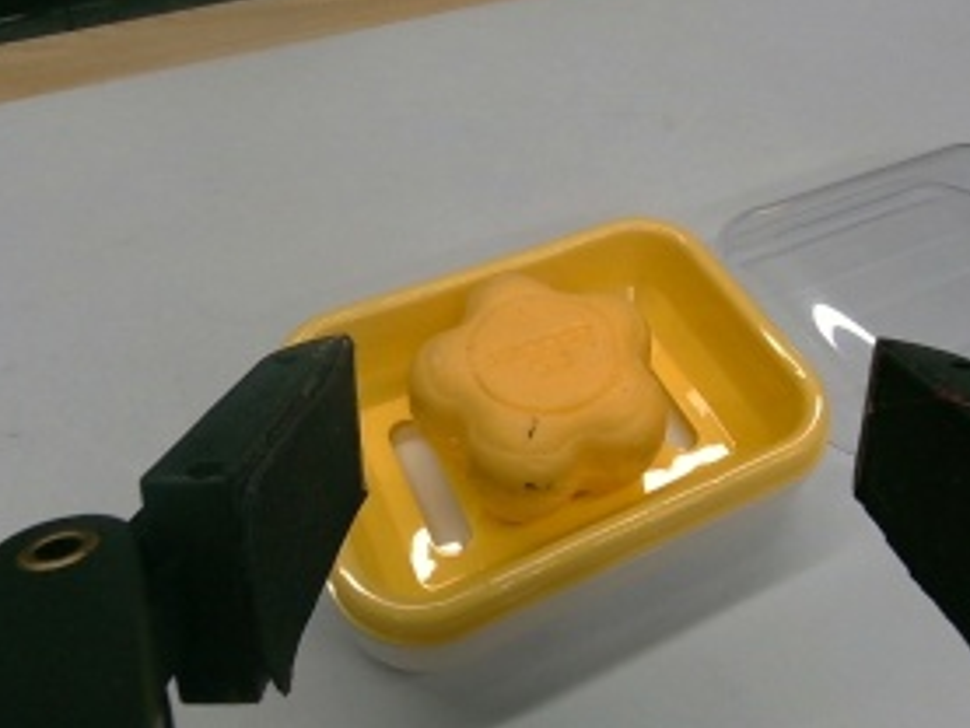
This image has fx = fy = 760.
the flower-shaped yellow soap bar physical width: 5.9 centimetres
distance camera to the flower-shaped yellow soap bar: 17.7 centimetres
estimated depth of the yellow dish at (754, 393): 20.9 centimetres
